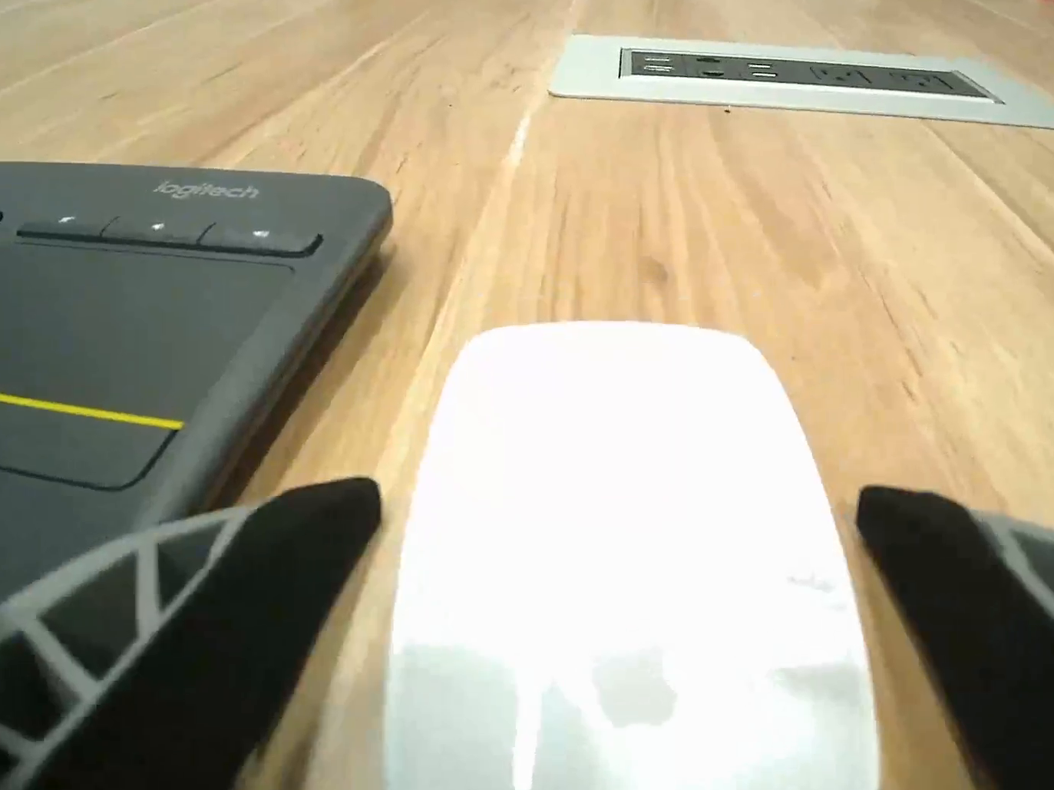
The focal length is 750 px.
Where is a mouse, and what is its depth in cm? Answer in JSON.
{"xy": [629, 742], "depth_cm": 7.8}
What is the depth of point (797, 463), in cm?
10.9
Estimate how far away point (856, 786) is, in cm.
7.7
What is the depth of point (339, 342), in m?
0.162
